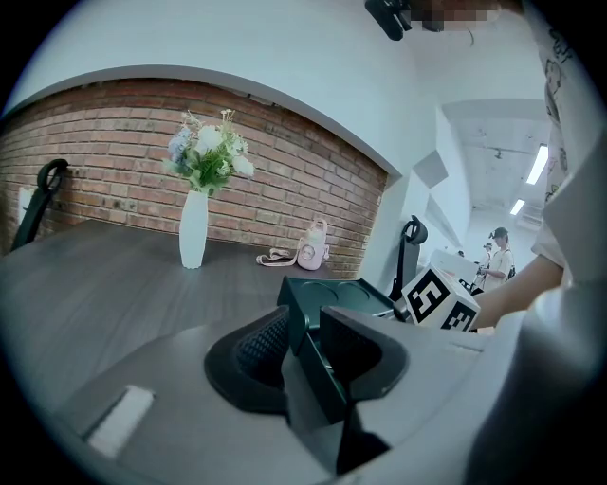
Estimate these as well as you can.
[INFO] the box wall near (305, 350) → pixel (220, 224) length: 59.7 cm
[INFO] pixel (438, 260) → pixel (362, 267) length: 136.2 cm
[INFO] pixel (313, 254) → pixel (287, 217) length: 27.2 cm
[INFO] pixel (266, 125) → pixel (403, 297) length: 76.5 cm
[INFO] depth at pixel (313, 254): 53.4 cm
